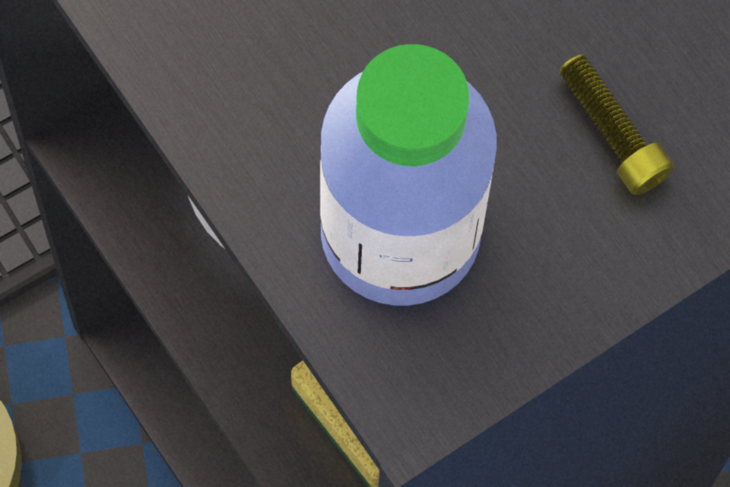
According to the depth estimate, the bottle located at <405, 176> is 69.3 cm from the camera.
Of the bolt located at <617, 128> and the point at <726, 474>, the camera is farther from the point at <726, 474>.
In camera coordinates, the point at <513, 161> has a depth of 78.8 cm.
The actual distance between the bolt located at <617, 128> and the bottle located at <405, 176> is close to 11.0 cm.
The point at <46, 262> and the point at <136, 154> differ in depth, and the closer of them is the point at <136, 154>.
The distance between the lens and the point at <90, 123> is 108.4 cm.
